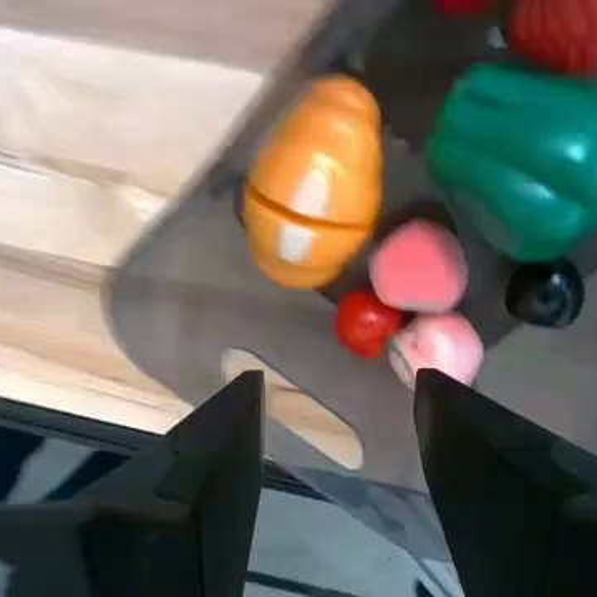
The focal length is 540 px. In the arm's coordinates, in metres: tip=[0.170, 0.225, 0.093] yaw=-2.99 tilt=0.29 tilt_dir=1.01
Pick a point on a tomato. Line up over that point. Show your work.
Tomato: at (368, 320)
Going straight down, the gripper lands at: (375, 228)
Gap right in the image ≈ 0.001 m
Gap up in the image ≈ -0.042 m
Image right, in the arm's axes = (cos(yaw), sin(yaw)) = (cos(-2.99), sin(-2.99)) = (-0.989, -0.151)
Image up, in the arm's axes = (-sin(yaw), cos(yaw)) = (0.151, -0.989)
Move = gap right × image right + gap up × image up = 0.001 × (-0.989, -0.151) + (-0.042) × (0.151, -0.989) = (-0.007, 0.041) m
Goal = tip + move = (0.170, 0.225) + (-0.007, 0.041) = (0.163, 0.266) m
Length of the move = √((-0.007)² + 0.041²) = 0.042 m
Lined up before the move (within 0.02 m)? 0.042 ≥ 0.02, so no
